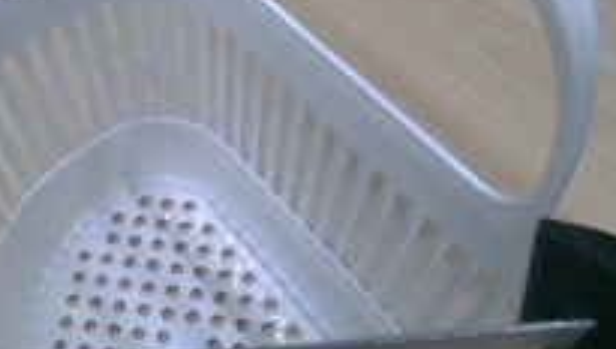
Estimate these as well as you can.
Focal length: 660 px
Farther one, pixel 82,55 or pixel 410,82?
Pixel 410,82.
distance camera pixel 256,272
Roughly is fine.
227 mm.
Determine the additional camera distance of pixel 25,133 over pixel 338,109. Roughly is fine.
29 mm.
